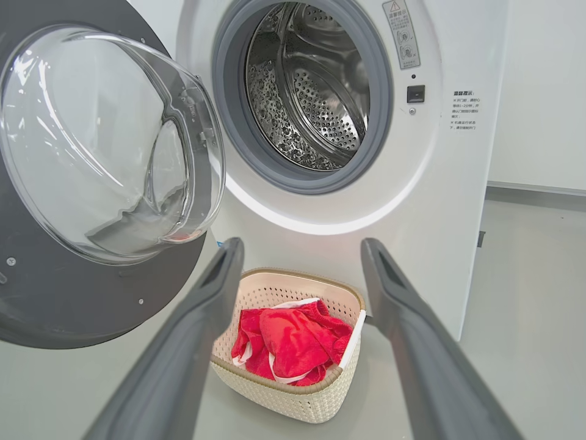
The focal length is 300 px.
Operator: Who is nearer to the camera, the spot at pixel (567, 357) or the spot at pixel (566, 264)?
Robot: the spot at pixel (567, 357)
Operator: what is distance of the spot at pixel (233, 374) to the camera
Robot: 46.2 cm
Operator: whether the spot at pixel (467, 168) is farther from the viewer than the spot at pixel (236, 349)
Robot: no
Operator: I'm checking: the spot at pixel (146, 234) further than 20 cm from the camera?
Robot: yes
Operator: Depth to the spot at pixel (488, 242), please.
Robot: 82.2 cm
Operator: If you stretched a string from the spot at pixel (233, 374) straight to the spot at pixel (236, 349), how long would it be?
Robot: 12.8 cm
Operator: how far the spot at pixel (146, 234) from the spot at pixel (566, 264)
Robot: 90.7 cm
